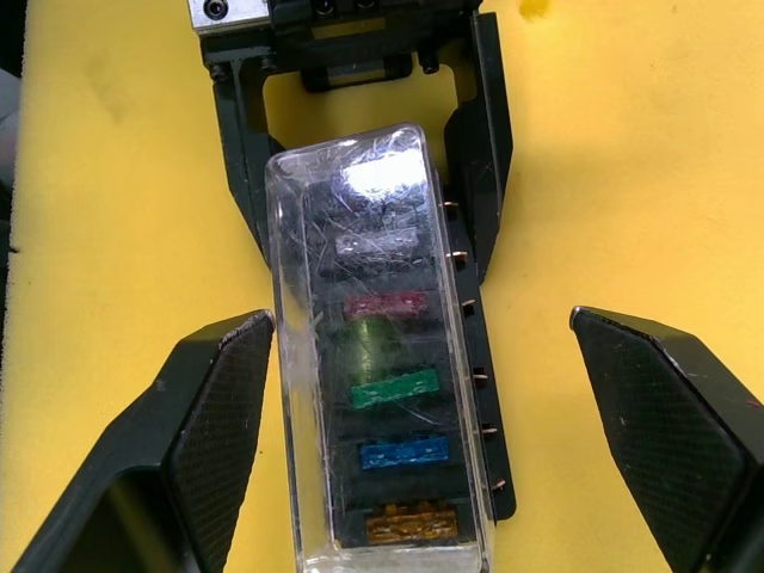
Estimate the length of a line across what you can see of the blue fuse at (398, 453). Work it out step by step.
Physical span ≈ 2.0 cm
Endpoints: (360, 458), (448, 448)
Apparent span = √((448 − 360)² + (458 − 448)²) = 89 px
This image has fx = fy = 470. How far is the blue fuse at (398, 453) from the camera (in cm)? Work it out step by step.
Depth = focal length × physical span ÷ apparent span = 470 × 2.0 ÷ 89 = 10.6 cm
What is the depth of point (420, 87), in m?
0.15
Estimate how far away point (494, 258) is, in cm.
13.9
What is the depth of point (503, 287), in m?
0.14
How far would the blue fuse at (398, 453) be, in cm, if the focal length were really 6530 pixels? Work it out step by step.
Depth = focal length × physical span ÷ apparent span = 6530 × 2.0 ÷ 89 = 146.7 cm
